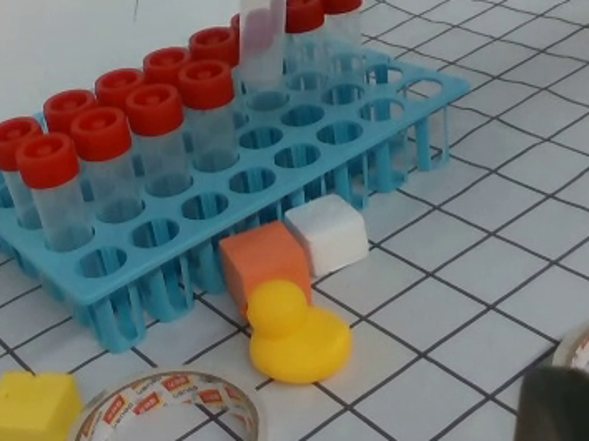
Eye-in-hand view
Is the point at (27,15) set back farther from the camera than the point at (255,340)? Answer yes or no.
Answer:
Yes
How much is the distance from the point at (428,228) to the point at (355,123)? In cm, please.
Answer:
7
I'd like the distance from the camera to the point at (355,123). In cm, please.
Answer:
58
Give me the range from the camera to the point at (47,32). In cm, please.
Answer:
66
